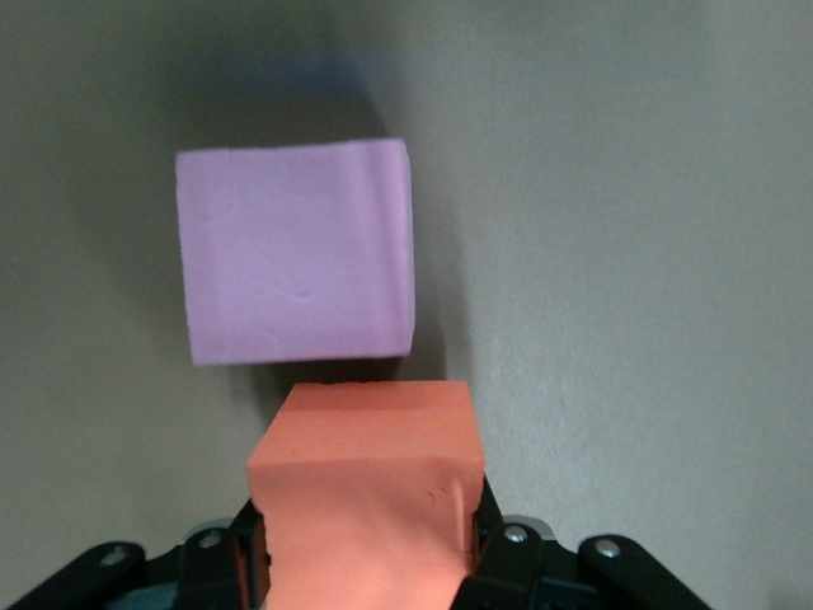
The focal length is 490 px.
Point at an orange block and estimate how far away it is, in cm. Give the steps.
Position in the image: (365, 470)
Edges: (252, 495), (479, 495)
Span in the image = 479 - 252 = 227 px
True span ~ 5.7 cm
Distance = focal length * true span / span in the image = 490 * 5.7 / 227 = 12.3 cm
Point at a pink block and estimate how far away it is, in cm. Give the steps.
Position in the image: (297, 234)
Edges: (183, 260), (411, 246)
Span in the image = sqrt((411 - 183)**2 + (260 - 246)**2) = 228 px
True span ~ 6.5 cm
Distance = focal length * true span / span in the image = 490 * 6.5 / 228 = 14.0 cm
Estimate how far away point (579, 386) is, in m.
0.199
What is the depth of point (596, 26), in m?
0.184
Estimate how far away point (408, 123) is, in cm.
18.9
